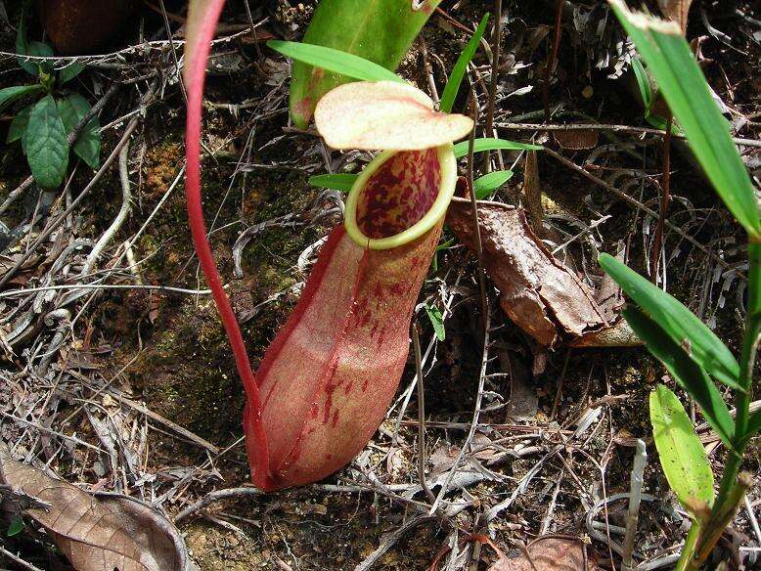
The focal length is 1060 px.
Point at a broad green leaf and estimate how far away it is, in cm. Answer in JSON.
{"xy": [684, 373], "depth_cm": 30.2}
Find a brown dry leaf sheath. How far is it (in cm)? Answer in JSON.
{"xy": [532, 277], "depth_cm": 38.4}
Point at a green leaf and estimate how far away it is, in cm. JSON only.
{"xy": [676, 323], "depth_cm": 29.6}
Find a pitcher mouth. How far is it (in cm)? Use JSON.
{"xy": [400, 197], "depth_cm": 36.4}
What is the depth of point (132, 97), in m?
0.436
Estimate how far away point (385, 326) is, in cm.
34.5
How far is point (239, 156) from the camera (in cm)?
42.7
